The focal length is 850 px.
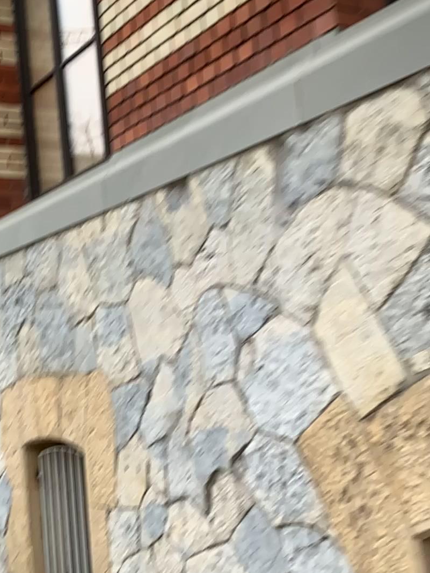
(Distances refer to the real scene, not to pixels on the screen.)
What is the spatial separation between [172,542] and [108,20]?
8.48 feet

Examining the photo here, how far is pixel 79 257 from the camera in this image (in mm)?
4435

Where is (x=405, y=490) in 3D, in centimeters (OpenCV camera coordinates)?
(57, 61, 253)

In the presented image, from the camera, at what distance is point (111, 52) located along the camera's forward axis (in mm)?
4331

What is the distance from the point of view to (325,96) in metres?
2.78

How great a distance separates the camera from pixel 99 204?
13.9ft

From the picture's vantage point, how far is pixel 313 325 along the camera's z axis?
9.35 feet

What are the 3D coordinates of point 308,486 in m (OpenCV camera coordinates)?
(0.32, 0.68, 2.90)

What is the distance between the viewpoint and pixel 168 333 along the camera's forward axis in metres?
3.69

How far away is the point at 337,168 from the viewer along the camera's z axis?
2740mm

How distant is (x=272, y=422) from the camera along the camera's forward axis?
3063 mm

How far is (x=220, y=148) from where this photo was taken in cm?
331

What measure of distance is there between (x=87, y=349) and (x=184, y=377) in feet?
3.41

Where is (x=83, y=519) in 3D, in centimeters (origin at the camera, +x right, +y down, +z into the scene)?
(-72, 127, 469)
